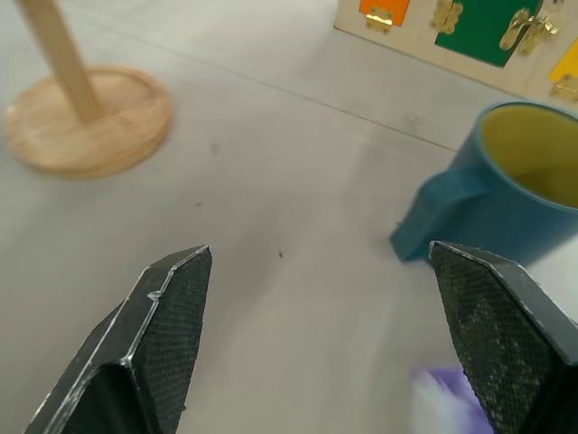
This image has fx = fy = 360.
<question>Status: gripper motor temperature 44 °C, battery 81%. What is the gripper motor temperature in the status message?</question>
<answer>The gripper motor temperature is 44 °C.</answer>
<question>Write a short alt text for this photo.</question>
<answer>A gripper's two dark fingers reach over a pale tabletop with a blue mug and some wooden items.</answer>
<question>What's the 3D distance the surface at 331,395 to the surface at 293,296? I need it in mm.</question>
<answer>Between the surface at 331,395 and the surface at 293,296, the distance is 59 millimetres.</answer>
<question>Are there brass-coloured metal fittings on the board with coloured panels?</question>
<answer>Yes, the board has brass-coloured metal fittings on it.</answer>
<question>i need the depth for the mug at 506,185
I need it in mm.</question>
<answer>The distance from the camera to the mug at 506,185 is 169 millimetres.</answer>
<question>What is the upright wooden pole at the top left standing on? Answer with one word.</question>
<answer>Base</answer>
